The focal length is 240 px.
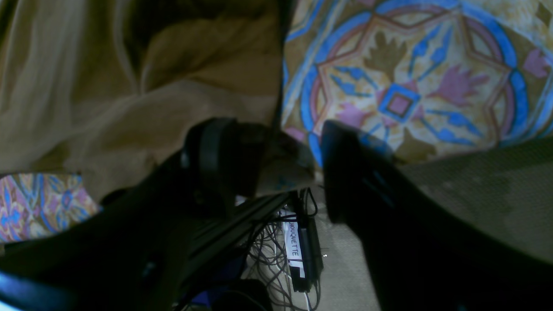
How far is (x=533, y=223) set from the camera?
518 millimetres

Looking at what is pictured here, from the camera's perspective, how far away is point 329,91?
0.347 feet

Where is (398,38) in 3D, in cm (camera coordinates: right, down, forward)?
(5.0, -4.8, 9.8)

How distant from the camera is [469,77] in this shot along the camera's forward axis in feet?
0.301

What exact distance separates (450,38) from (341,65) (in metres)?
0.041

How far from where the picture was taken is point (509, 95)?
3.52 inches

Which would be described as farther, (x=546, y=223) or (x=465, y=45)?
(x=546, y=223)

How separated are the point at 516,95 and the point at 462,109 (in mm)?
18

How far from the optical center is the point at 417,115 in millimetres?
99

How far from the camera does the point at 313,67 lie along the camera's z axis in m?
0.108

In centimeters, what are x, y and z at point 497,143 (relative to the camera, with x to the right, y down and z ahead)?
(8.7, -0.5, 9.3)

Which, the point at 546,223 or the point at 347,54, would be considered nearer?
the point at 347,54

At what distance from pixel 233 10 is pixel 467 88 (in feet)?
0.355

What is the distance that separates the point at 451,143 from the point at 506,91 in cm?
2.6

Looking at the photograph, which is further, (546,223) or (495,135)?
(546,223)

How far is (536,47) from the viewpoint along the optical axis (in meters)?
0.085

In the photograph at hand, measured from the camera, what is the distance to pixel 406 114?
0.100m

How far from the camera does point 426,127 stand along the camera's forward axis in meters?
0.098

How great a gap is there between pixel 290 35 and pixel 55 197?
0.729 feet

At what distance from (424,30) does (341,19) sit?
0.033 m

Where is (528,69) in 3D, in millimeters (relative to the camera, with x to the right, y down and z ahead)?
(93, -32, 87)
